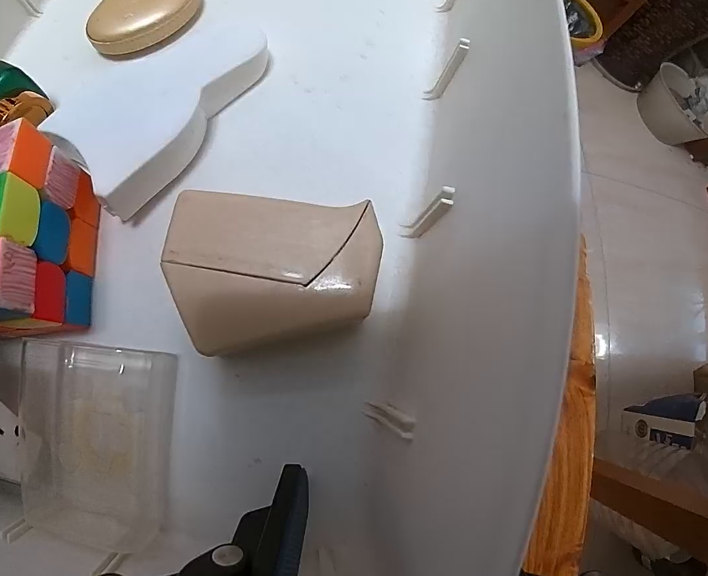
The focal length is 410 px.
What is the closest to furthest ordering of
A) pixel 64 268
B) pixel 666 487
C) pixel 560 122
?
pixel 560 122 → pixel 64 268 → pixel 666 487

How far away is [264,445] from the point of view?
12.8cm

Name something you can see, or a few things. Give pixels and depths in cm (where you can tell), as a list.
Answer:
- flat white insert (173, 118): 12.7 cm
- clear plastic container (100, 441)

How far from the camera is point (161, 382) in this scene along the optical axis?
12.8 cm

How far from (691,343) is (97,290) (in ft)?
4.340

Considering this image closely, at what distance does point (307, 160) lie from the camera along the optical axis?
0.450ft

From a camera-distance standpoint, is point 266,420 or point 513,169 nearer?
point 513,169

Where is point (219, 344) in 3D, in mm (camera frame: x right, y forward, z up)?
(-39, 112, -15)

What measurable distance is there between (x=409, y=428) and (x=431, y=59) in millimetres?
142

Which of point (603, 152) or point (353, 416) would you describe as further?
point (603, 152)

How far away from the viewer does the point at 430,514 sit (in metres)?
0.075

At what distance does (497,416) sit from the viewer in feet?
0.201

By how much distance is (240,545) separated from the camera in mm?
70

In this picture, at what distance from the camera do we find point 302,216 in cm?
10.7

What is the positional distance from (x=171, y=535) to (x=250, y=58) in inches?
7.16

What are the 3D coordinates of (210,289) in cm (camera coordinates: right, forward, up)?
(-3.8, 10.5, 0.0)

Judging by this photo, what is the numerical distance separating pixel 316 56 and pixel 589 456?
0.655 feet

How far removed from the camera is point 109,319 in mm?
130
